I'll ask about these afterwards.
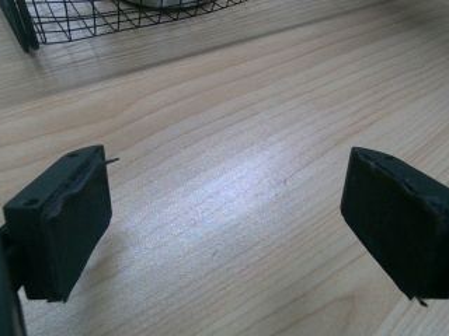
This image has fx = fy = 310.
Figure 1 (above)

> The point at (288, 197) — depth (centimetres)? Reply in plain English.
In this image, the depth of the point at (288, 197) is roughly 14.4 centimeters.
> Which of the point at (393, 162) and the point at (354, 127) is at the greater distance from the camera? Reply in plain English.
Measured from the camera, the farther of the point at (393, 162) and the point at (354, 127) is the point at (354, 127).
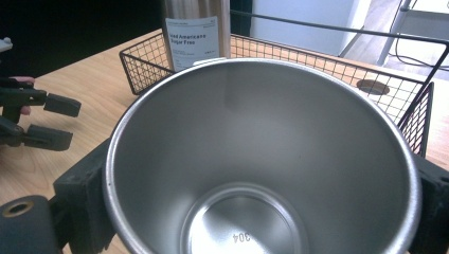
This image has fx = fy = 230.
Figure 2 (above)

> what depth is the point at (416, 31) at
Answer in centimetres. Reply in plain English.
The depth of the point at (416, 31) is 146.4 centimeters.
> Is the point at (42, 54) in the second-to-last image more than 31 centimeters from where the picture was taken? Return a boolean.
False
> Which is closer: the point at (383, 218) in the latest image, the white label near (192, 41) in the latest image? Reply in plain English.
Between the white label near (192, 41) in the latest image and the point at (383, 218) in the latest image, the nearer to the camera turns out to be the point at (383, 218) in the latest image.
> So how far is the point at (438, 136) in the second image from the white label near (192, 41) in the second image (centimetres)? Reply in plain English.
The segment joining the point at (438, 136) in the second image and the white label near (192, 41) in the second image has a length of 33.3 centimeters.
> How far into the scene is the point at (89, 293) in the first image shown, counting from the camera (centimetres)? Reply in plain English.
The estimated depth of the point at (89, 293) in the first image shown from the camera is 10.4 centimeters.
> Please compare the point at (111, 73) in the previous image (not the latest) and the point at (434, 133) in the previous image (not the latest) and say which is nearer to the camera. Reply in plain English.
When the point at (111, 73) in the previous image (not the latest) and the point at (434, 133) in the previous image (not the latest) are compared by distance to the camera, the closer is the point at (111, 73) in the previous image (not the latest).
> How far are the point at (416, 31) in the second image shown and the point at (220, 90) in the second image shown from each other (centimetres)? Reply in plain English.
The distance separating the point at (416, 31) in the second image shown and the point at (220, 90) in the second image shown is roughly 193.5 centimeters.
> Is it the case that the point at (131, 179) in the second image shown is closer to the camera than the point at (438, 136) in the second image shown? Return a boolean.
True
